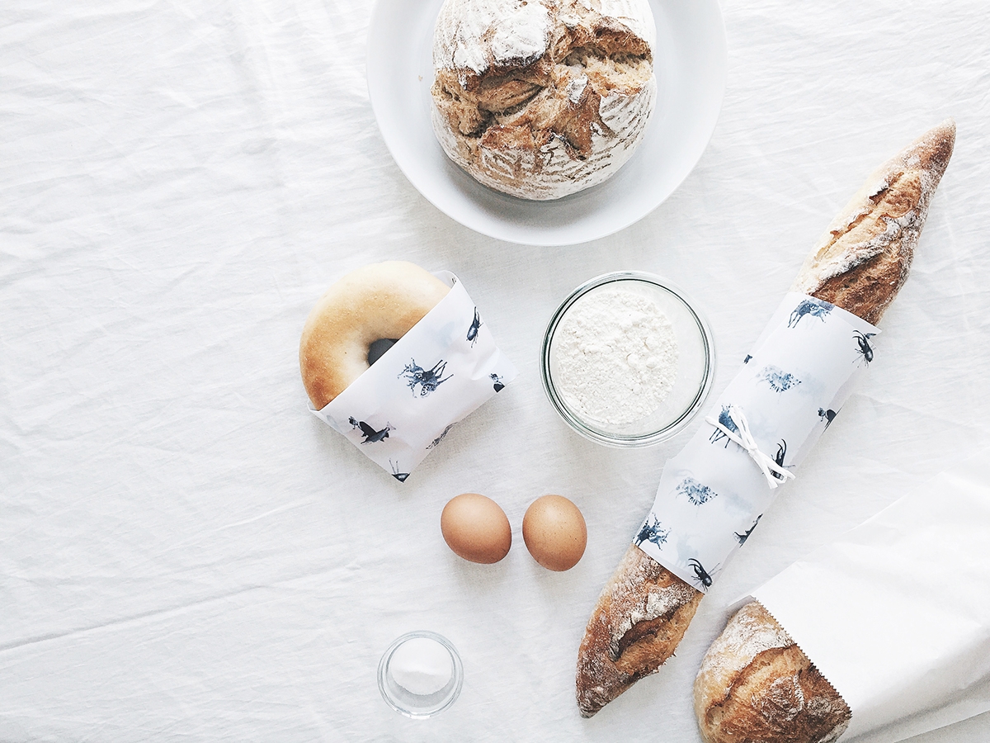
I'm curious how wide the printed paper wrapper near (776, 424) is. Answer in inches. 2.5
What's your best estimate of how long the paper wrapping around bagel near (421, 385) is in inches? 4.5
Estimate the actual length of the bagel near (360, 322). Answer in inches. 4.2
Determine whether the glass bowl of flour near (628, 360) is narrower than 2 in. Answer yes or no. no
